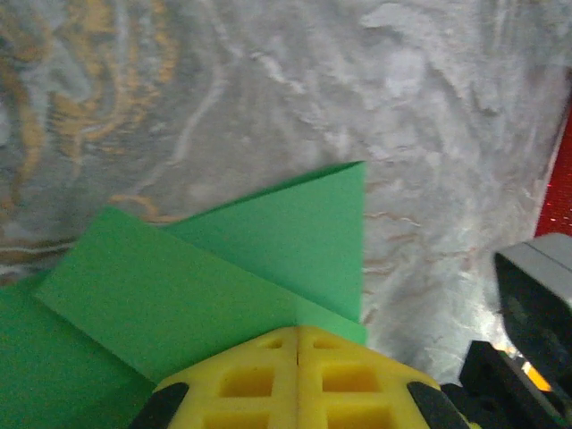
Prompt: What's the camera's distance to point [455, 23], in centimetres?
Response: 12.8cm.

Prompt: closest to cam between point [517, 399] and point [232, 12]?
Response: Point [232, 12].

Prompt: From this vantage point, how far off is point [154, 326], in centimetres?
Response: 6.4cm.

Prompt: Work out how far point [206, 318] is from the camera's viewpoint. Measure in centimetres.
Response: 7.0cm.

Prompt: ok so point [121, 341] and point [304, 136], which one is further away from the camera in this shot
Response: Point [304, 136].

